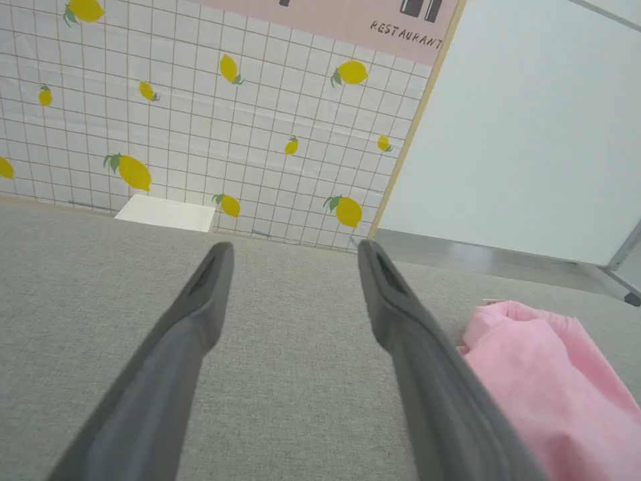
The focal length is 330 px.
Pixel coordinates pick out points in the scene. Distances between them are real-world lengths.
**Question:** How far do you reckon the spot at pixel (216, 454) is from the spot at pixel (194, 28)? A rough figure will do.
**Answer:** approx. 30 inches

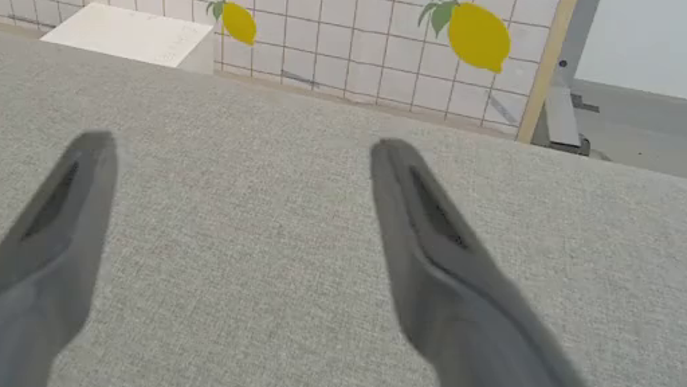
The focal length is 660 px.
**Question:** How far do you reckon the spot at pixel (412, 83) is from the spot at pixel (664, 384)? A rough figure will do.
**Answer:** approx. 27 inches

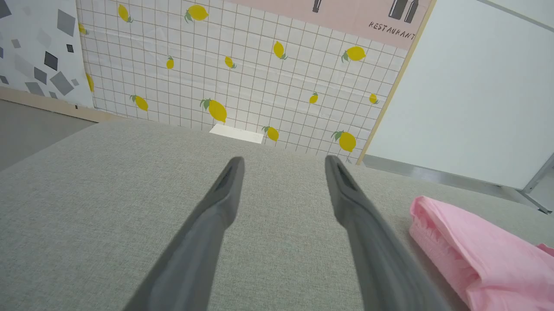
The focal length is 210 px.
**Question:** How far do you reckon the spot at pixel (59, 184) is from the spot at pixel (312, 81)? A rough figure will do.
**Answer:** approx. 31 inches

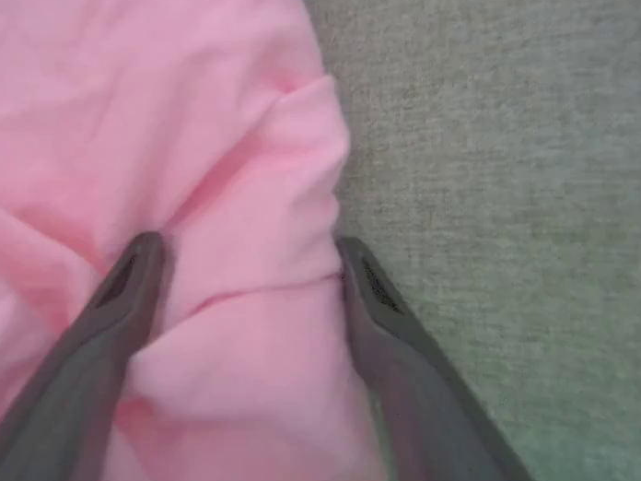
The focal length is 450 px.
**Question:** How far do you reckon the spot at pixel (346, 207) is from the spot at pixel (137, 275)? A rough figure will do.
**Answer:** approx. 2 inches

